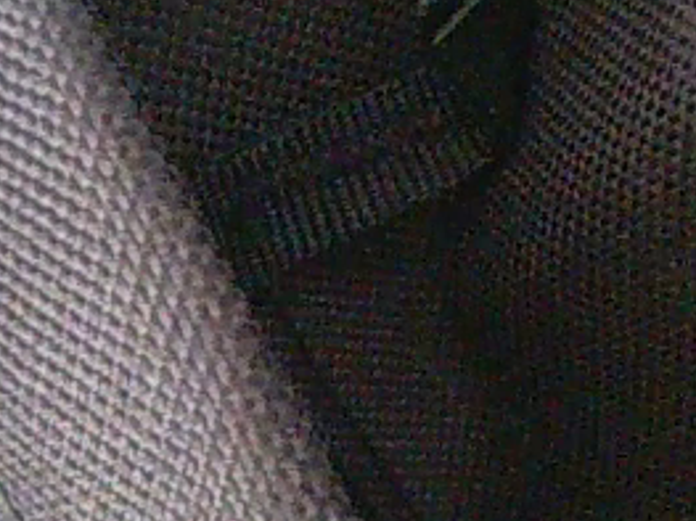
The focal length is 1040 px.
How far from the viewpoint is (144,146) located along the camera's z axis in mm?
69

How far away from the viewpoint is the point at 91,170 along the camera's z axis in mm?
68

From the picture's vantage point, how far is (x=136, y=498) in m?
0.066

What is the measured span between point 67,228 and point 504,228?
5.1cm

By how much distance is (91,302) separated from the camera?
6.7cm

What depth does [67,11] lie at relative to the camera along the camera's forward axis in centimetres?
7.0

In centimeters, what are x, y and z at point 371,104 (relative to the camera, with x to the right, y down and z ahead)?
(0.2, -1.5, 10.2)

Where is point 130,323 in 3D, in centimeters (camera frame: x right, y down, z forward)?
(-1.4, 0.4, 6.6)

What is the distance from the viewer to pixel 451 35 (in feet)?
0.328

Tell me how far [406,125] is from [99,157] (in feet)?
0.137

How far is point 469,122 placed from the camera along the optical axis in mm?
103

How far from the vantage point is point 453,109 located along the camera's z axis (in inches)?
4.06

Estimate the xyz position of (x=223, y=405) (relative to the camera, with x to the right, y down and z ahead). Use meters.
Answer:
(-0.008, 0.009, 0.065)

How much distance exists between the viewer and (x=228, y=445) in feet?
0.212
